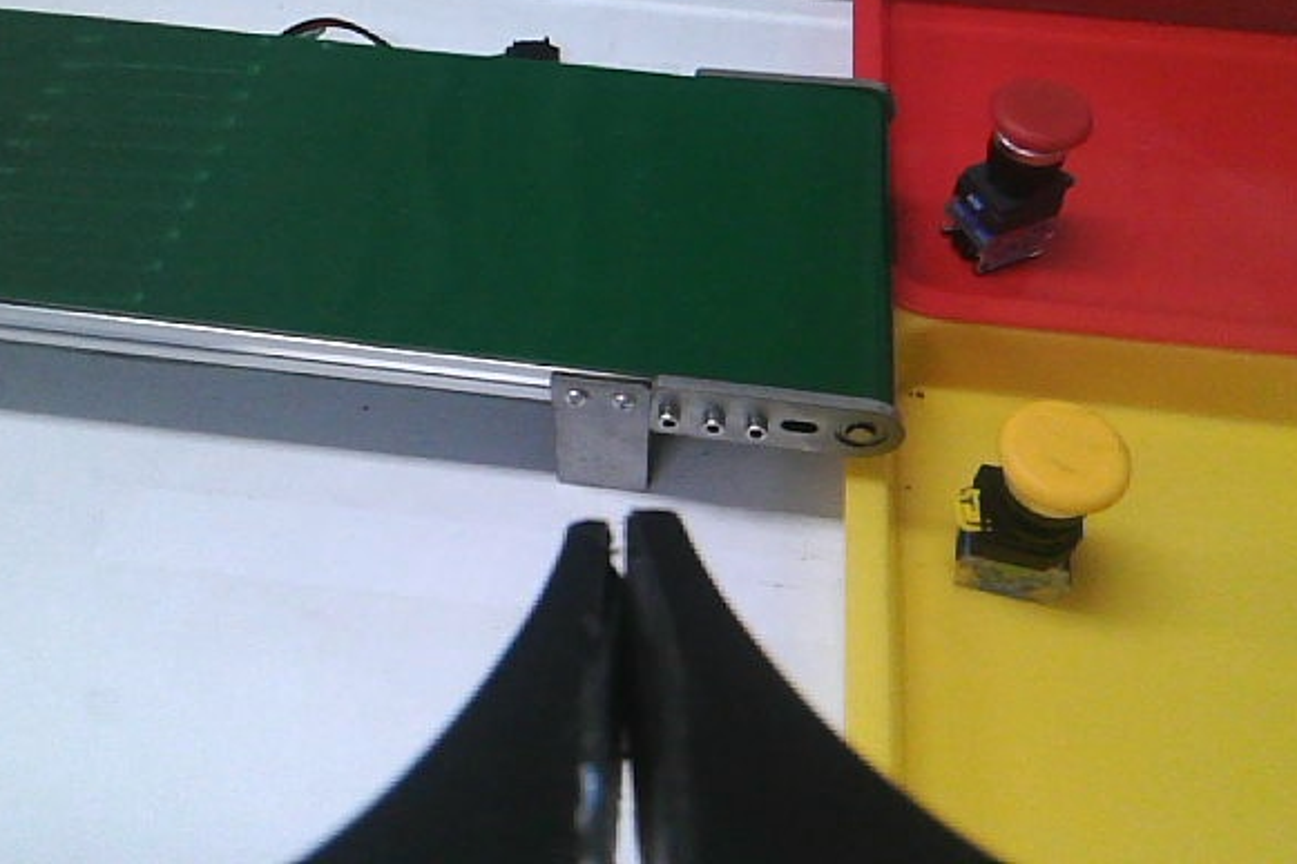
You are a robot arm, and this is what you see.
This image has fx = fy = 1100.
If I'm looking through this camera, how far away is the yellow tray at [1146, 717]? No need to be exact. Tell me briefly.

Depth: 35 centimetres.

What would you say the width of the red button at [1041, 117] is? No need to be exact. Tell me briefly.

Around 3 centimetres across.

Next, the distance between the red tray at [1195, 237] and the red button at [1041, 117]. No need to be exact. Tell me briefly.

Best guess: 12 centimetres.

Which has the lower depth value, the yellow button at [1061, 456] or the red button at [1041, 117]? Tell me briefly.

The closer one is the yellow button.

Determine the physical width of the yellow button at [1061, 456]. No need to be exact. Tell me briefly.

I'd estimate 4 centimetres.

